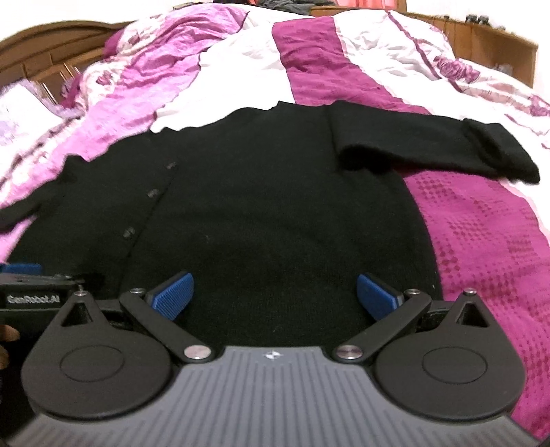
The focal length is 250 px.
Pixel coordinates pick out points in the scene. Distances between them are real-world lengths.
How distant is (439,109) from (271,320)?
1.205ft

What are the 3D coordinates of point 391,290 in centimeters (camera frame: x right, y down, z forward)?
(4.9, 3.1, 9.7)

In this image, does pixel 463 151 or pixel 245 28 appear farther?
pixel 245 28

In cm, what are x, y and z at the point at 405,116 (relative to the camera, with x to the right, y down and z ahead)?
(16.8, -12.8, 28.2)

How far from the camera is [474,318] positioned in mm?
65

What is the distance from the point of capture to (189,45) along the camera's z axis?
86.4cm

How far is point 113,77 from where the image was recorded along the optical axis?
840 mm

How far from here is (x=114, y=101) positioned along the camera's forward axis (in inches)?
29.78

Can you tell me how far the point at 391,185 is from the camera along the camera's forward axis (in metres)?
0.201

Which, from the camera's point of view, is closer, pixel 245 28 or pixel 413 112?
pixel 413 112

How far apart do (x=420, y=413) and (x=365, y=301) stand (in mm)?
89

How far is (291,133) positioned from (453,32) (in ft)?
7.809

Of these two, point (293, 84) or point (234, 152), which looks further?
point (293, 84)

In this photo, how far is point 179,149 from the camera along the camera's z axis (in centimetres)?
32.4

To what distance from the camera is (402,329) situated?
0.065 meters

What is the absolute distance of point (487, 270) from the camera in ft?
0.405

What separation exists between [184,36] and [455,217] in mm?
1153

